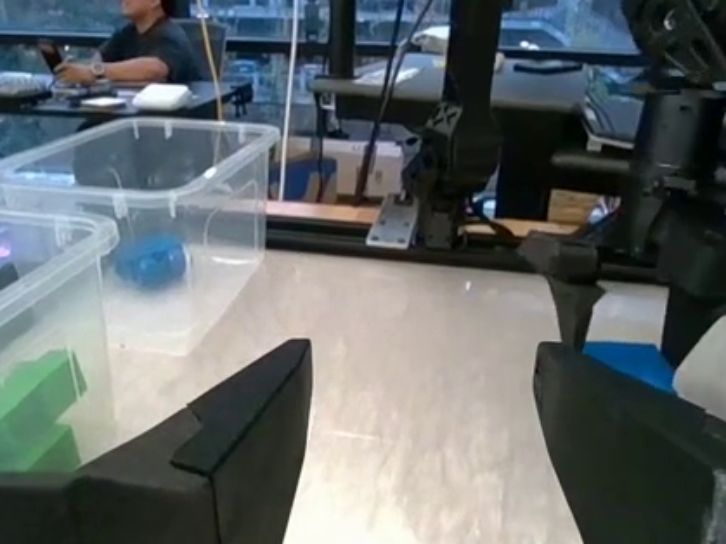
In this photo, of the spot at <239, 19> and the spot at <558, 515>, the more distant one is the spot at <239, 19>.
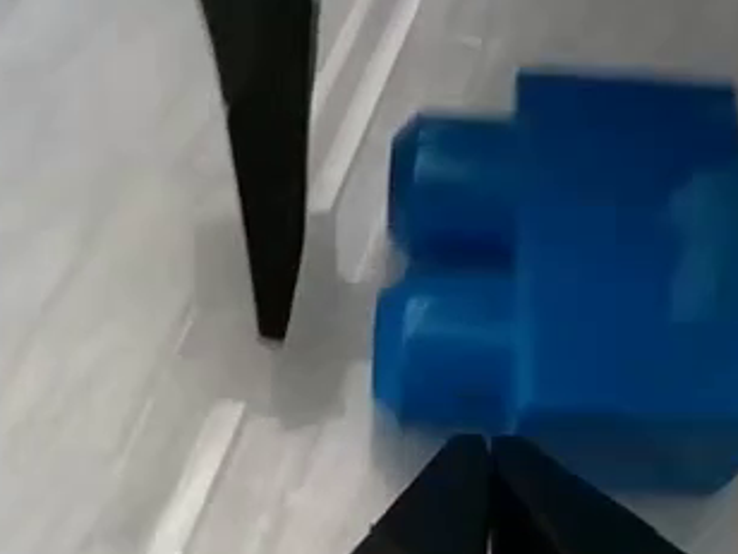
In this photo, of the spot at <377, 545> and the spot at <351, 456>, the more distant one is the spot at <351, 456>.
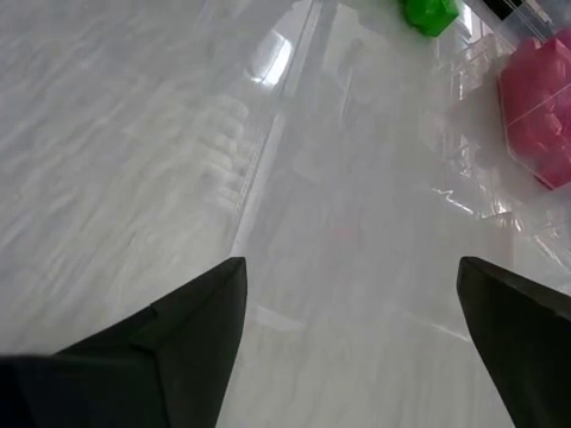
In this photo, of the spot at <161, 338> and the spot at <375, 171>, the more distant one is the spot at <375, 171>.
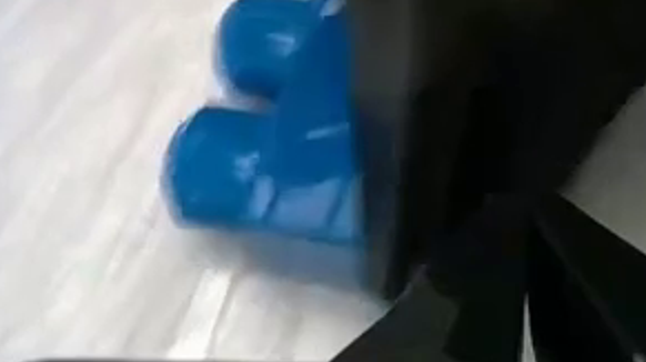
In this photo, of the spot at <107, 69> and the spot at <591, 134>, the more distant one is the spot at <107, 69>.
